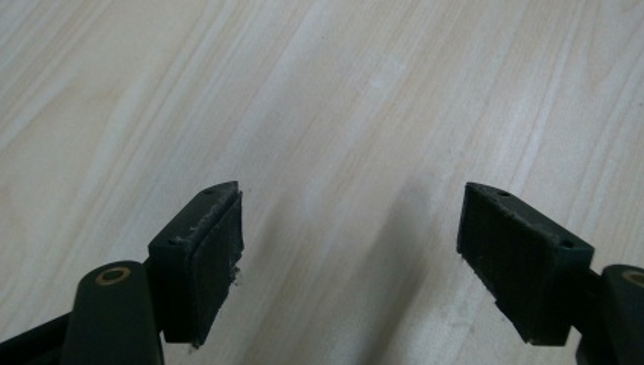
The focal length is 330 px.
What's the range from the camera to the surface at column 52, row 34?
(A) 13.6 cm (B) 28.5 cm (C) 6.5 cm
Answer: A
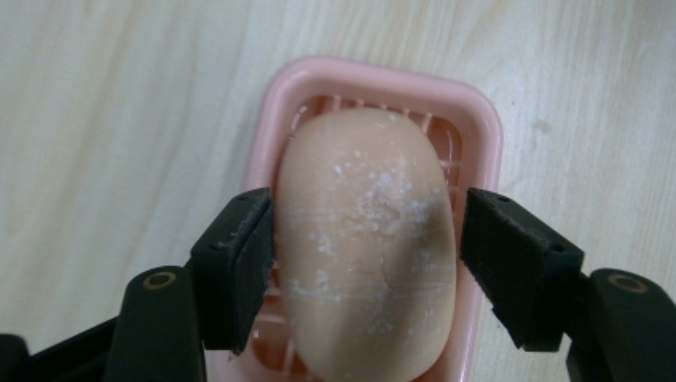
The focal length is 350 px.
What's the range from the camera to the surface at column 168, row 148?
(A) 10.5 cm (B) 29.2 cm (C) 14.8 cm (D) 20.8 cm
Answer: C
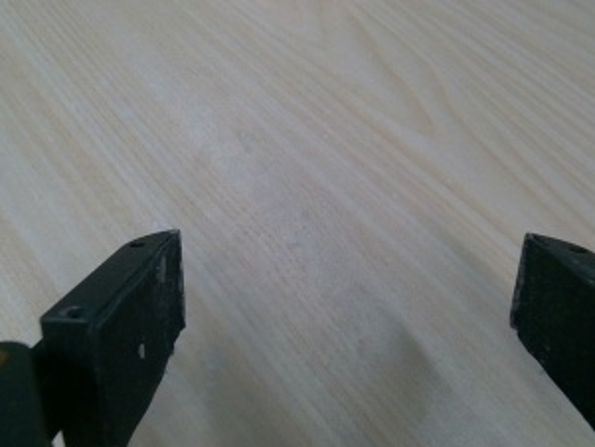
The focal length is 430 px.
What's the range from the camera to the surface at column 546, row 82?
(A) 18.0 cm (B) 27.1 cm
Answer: A
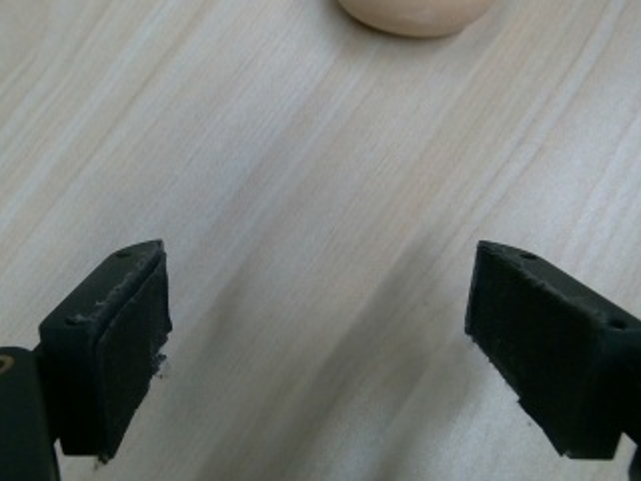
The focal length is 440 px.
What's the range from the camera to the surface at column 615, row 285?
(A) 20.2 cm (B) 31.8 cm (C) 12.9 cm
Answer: C
